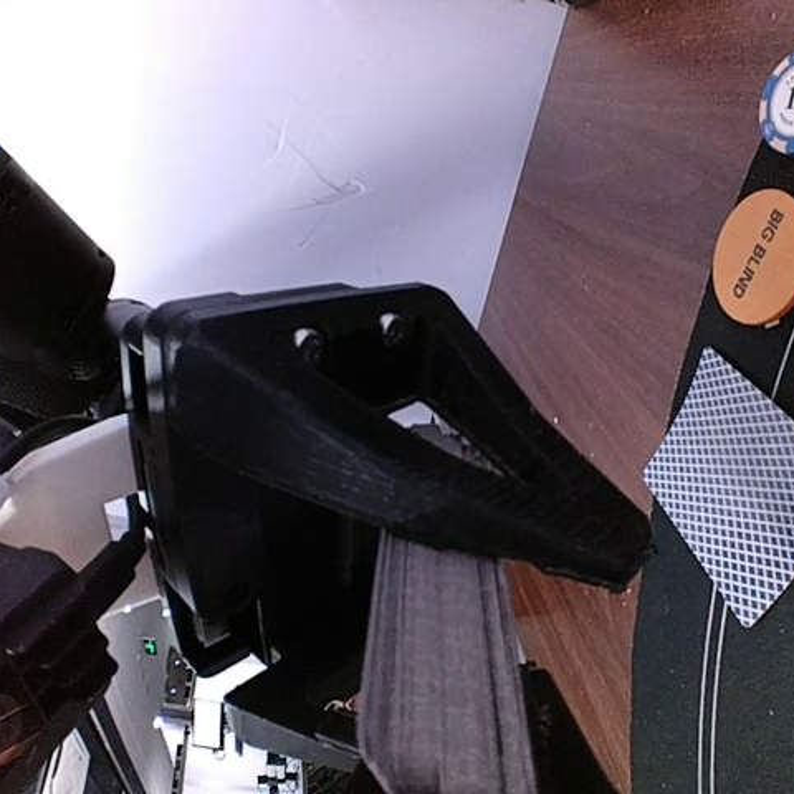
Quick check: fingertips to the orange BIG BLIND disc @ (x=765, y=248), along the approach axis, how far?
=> Approx. 11.3 cm.
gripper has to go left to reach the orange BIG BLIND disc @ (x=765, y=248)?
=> No
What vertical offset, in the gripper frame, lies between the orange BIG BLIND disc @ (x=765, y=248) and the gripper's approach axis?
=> You need 6.4 cm up.
